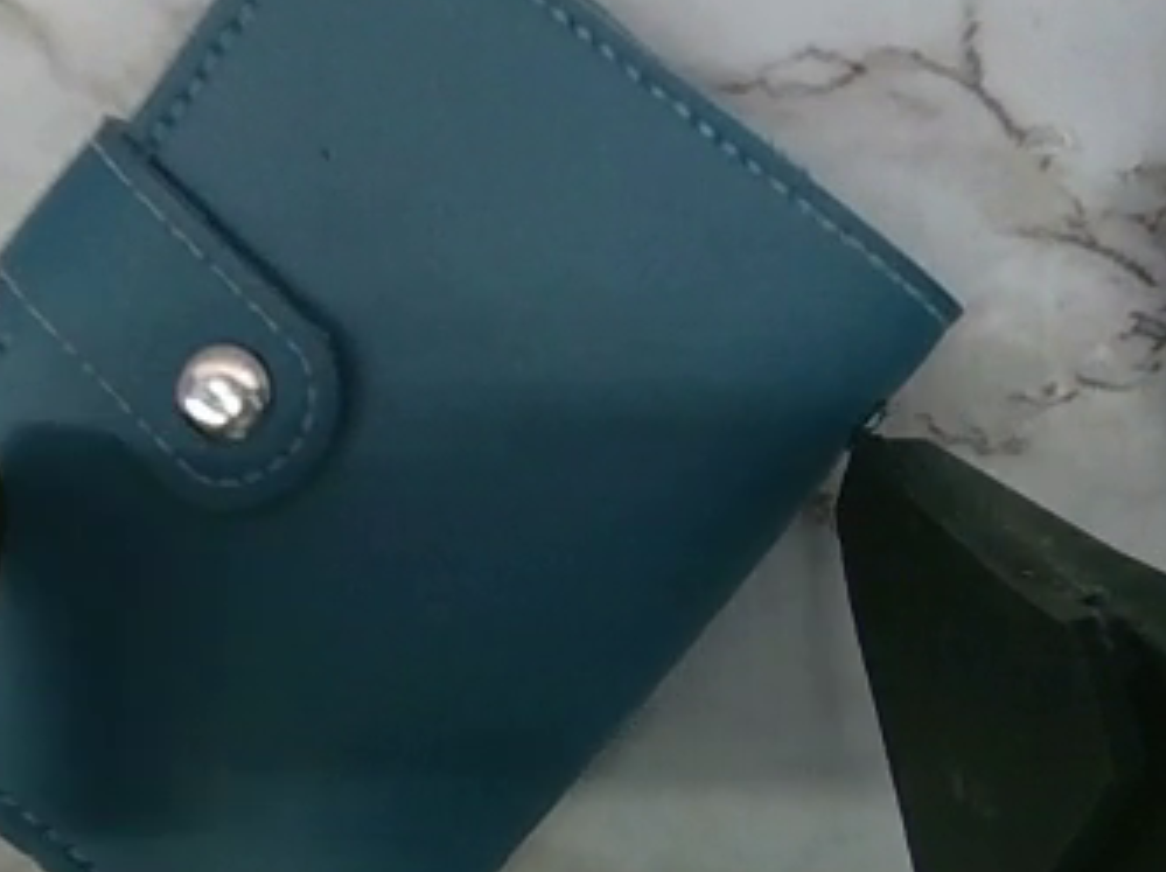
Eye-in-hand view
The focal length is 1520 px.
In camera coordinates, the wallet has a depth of 15.2 cm.
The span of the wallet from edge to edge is 10.2 cm.
